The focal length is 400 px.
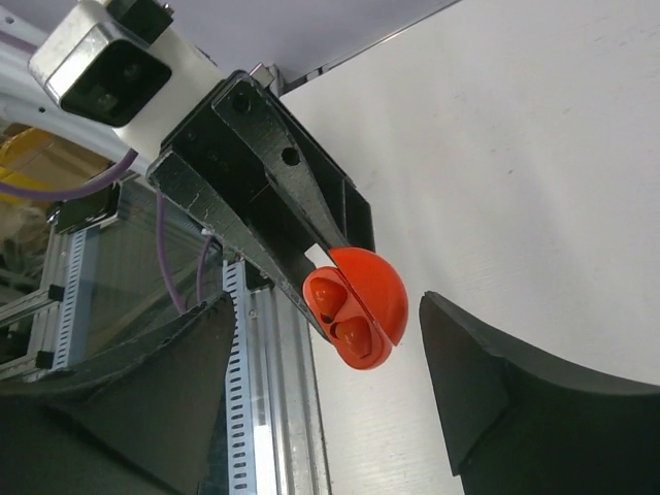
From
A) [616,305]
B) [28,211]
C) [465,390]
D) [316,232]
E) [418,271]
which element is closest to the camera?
[465,390]

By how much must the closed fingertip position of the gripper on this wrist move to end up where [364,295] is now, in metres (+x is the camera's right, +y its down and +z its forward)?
(0.014, 0.000, 0.005)

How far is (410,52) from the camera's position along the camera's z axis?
1.868 ft

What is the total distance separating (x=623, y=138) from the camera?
15.76 inches

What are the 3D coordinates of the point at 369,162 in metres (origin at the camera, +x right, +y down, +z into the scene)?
(0.051, -0.117, 0.533)

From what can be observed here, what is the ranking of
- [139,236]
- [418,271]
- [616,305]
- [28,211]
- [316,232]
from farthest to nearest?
1. [28,211]
2. [139,236]
3. [418,271]
4. [616,305]
5. [316,232]

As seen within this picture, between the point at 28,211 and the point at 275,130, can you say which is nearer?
the point at 275,130

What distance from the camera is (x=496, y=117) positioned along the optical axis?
0.473m

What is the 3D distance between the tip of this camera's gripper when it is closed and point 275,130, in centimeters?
8.6

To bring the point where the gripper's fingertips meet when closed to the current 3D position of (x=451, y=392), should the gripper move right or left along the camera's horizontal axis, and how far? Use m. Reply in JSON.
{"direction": "right", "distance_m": 0.035}

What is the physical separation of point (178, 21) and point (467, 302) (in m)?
0.594

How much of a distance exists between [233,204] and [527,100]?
16.00 inches

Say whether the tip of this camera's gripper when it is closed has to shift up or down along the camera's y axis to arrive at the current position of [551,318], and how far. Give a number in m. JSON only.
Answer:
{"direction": "down", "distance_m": 0.046}

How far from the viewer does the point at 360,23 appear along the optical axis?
66.7 cm

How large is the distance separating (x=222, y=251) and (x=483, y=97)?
16.36 inches

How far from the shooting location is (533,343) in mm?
372

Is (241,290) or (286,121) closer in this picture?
(286,121)

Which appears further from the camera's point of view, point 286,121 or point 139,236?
point 139,236

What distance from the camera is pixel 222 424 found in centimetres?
49.3

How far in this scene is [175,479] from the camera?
9.3 cm

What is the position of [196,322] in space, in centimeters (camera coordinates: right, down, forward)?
(-3.6, 1.9, 10.8)

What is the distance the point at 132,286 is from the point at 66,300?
0.506 feet

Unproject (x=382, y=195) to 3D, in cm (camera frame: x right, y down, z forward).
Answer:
(6.3, -6.9, 50.4)

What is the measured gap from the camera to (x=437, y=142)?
0.497 metres

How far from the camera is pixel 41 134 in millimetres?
729

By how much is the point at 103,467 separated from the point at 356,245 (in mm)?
159

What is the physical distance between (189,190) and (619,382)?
7.09 inches
